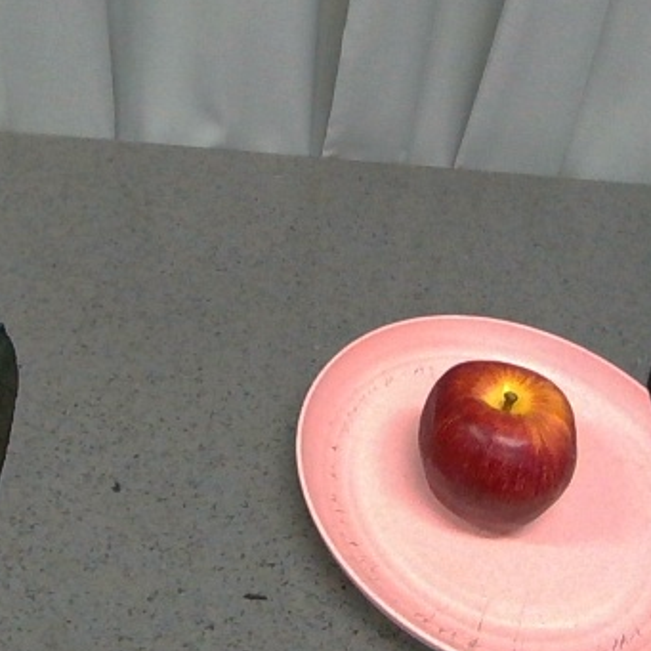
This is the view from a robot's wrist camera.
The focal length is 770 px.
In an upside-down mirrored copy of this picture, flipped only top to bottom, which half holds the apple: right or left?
Right.
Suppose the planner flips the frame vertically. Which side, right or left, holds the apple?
Right.
